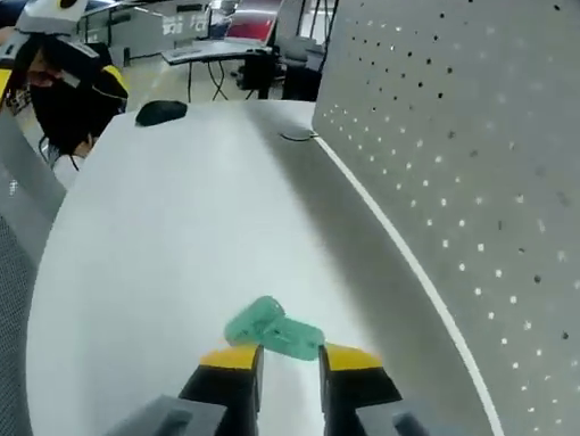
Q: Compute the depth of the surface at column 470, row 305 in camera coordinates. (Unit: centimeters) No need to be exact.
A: Around 15 centimeters.
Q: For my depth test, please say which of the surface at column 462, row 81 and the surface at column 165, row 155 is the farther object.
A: The surface at column 165, row 155 lies farther out.
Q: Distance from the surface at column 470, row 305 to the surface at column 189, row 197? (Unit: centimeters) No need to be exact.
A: approx 29 centimeters
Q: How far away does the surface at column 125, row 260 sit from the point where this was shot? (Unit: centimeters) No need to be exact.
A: Approximately 17 centimeters.
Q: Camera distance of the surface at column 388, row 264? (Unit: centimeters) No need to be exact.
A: 22 centimeters, roughly.
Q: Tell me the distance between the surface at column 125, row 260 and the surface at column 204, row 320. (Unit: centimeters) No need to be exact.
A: 9 centimeters or so.
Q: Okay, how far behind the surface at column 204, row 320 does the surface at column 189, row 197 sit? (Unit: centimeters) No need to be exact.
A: My estimate is 9 centimeters.
